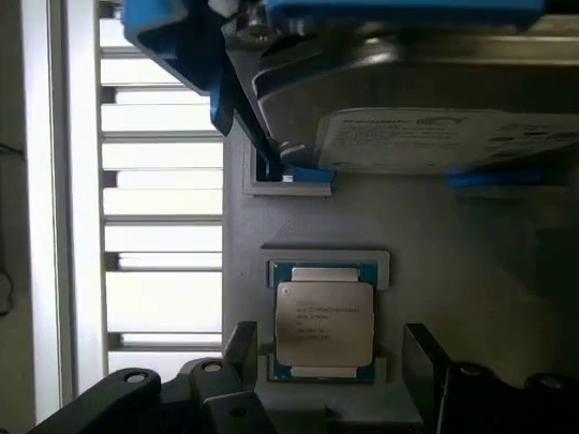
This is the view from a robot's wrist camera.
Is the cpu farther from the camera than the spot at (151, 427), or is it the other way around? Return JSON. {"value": "cpu"}
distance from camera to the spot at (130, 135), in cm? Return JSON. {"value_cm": 20.4}
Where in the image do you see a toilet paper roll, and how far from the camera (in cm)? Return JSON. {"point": null, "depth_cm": null}
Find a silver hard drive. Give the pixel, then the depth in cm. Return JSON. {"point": [457, 135], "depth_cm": 9.3}
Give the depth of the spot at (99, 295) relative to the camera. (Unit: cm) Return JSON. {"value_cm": 20.7}
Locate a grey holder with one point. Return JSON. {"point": [383, 267]}
